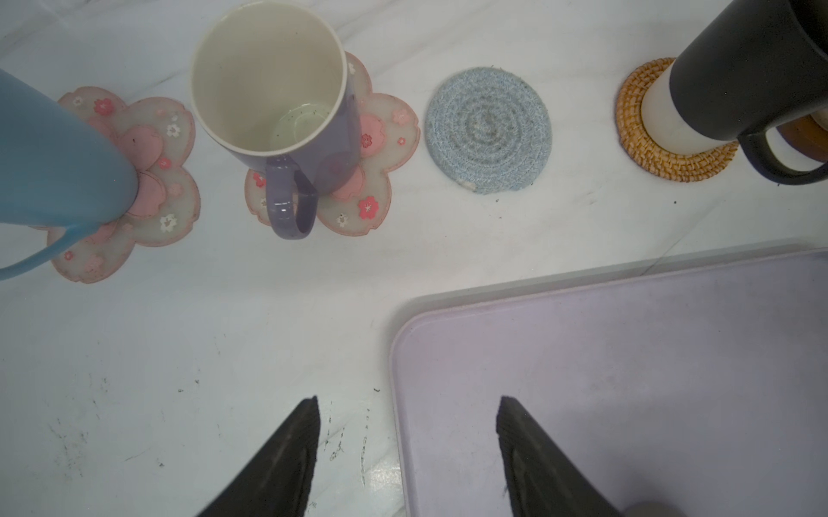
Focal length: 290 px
What lateral offset do the fingertips have to make up to be aligned with the pink flower coaster at (352, 212)?

4.8 centimeters left.

Tell me whether the woven tan coaster at (679, 167) sits left of the fingers.

No.

How much should the claw move across and up or down to aim at the purple mug at (271, 90)?

10.1 centimeters left, then 9.0 centimeters up.

